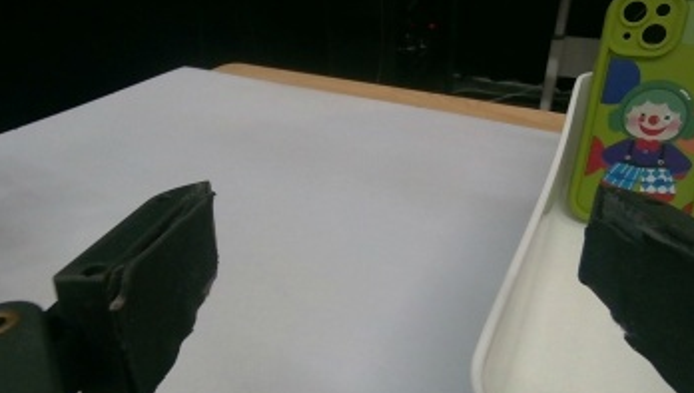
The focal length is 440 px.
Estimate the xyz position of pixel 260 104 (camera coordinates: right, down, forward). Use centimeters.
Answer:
(-10.5, -11.2, 52.6)

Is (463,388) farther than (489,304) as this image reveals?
No

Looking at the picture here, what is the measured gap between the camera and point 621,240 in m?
0.079

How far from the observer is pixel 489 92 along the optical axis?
206.0 centimetres

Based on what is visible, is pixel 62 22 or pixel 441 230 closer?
pixel 441 230

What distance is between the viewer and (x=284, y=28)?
160.9 cm

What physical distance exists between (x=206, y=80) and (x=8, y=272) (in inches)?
14.88

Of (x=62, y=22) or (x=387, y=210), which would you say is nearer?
(x=387, y=210)

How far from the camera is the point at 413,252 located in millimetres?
292

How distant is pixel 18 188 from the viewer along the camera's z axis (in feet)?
1.290

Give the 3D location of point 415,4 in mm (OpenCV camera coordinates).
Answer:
(318, -885, 1964)

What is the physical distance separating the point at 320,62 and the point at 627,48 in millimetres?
1469

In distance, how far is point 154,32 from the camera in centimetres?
132.8

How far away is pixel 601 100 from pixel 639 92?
21 mm

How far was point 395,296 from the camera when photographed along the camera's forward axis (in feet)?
0.855

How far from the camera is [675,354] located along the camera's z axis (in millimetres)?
71

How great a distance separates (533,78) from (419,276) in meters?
2.125
